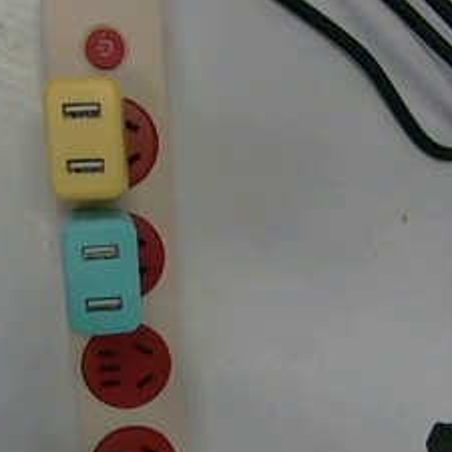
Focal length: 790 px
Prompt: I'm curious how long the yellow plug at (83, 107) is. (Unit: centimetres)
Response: About 4.0 centimeters.

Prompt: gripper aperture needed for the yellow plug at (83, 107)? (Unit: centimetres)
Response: About 2.5 centimeters.

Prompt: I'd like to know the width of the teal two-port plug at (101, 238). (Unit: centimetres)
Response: About 2.5 centimeters.

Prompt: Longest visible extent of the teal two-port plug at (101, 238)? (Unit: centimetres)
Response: About 4.2 centimeters.

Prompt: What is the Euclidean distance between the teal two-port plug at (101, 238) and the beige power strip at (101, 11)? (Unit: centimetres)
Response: About 9.6 centimeters.

